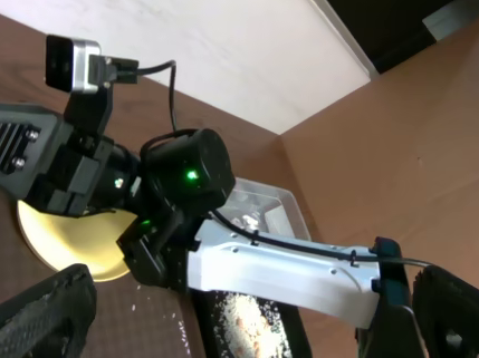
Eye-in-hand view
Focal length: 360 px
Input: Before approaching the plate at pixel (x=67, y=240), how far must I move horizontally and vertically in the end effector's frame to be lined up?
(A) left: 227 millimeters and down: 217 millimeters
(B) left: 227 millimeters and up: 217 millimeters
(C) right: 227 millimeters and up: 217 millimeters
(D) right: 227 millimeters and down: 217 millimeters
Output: A
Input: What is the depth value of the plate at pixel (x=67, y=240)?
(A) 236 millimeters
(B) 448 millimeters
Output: B
